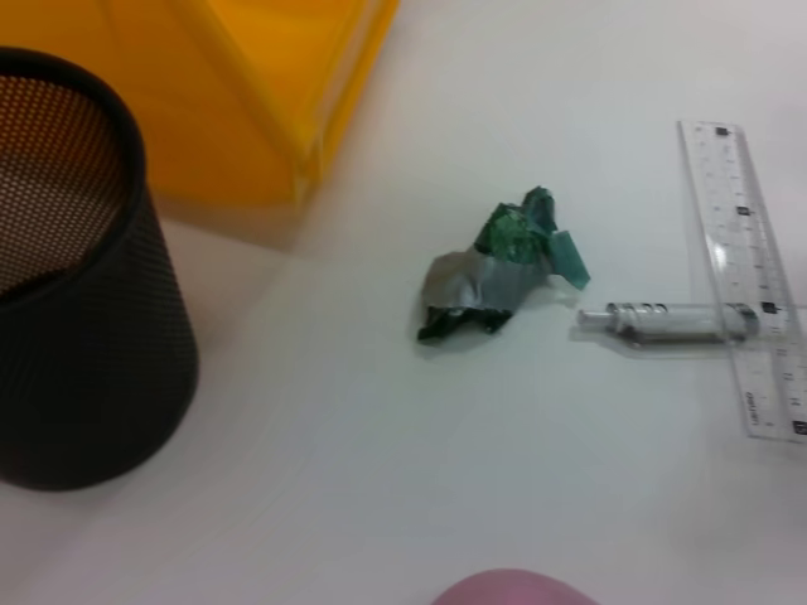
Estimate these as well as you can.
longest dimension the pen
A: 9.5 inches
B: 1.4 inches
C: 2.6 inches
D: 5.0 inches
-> C: 2.6 inches
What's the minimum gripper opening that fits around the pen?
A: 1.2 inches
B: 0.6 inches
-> B: 0.6 inches
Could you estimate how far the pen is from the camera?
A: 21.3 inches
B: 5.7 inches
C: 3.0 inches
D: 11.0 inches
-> D: 11.0 inches
